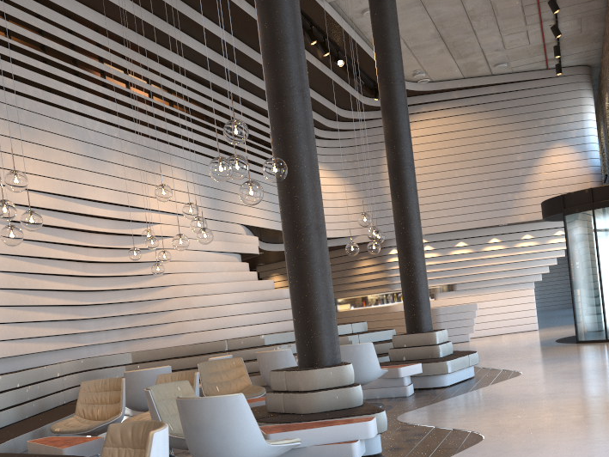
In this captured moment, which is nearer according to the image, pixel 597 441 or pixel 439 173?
pixel 597 441

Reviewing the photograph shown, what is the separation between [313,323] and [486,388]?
11.8 feet

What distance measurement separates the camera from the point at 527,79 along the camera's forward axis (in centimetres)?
1832

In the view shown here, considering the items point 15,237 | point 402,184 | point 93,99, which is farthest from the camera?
point 402,184

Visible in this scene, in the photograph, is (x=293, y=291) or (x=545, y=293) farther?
(x=545, y=293)

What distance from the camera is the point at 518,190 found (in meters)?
18.3

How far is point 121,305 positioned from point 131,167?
1922 millimetres

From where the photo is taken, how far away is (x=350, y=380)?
6.16m

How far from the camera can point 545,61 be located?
17750mm

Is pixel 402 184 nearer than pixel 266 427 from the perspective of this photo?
No

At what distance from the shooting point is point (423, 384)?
31.8 feet

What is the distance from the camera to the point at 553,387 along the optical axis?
8.38m

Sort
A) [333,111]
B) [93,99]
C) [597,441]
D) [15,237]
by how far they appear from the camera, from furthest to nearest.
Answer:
[333,111], [93,99], [15,237], [597,441]

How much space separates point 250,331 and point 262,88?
511 cm

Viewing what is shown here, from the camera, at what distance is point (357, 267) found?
19.9 metres

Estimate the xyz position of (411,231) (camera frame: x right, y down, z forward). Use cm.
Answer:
(148, 5, 1056)

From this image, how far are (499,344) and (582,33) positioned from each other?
656cm

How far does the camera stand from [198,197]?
12.3m

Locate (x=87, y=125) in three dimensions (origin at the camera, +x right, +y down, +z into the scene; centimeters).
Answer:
(-272, -126, 975)

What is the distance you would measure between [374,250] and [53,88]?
427 cm

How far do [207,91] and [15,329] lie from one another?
6403 millimetres

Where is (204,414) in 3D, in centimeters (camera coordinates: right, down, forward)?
(-58, 108, 431)

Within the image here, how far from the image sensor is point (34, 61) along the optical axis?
9.00 m
